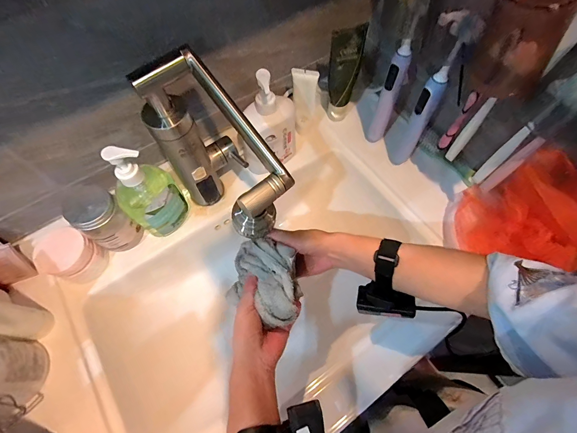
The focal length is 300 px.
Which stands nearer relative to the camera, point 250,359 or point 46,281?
point 250,359

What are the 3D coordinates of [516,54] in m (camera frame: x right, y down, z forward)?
(0.228, -0.162, 0.296)

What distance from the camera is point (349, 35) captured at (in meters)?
0.449

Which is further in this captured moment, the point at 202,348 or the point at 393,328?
the point at 202,348

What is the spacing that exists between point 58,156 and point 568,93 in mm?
591

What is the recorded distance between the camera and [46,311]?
0.447 meters

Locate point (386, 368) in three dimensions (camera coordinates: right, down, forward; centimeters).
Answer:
(13.4, 20.8, 40.7)

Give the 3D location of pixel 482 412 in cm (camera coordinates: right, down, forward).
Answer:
(14.1, 14.3, 21.6)

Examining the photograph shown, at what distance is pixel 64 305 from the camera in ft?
1.495

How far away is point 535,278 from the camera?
256mm

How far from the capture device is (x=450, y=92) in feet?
1.589

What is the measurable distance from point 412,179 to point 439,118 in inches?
4.78

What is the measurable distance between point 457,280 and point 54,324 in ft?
1.786

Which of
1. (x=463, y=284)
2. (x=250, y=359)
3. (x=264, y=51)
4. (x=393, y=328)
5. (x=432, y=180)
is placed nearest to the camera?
(x=463, y=284)

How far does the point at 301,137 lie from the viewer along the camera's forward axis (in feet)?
1.969

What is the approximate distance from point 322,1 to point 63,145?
0.441 m

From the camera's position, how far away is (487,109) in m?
0.348

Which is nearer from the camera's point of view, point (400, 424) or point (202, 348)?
point (400, 424)

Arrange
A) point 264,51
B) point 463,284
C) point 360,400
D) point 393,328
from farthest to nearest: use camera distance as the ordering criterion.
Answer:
1. point 264,51
2. point 393,328
3. point 360,400
4. point 463,284

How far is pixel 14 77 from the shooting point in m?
0.311

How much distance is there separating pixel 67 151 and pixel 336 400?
49.0 centimetres

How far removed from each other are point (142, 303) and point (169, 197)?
0.721 ft

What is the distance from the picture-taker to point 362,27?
44.6cm
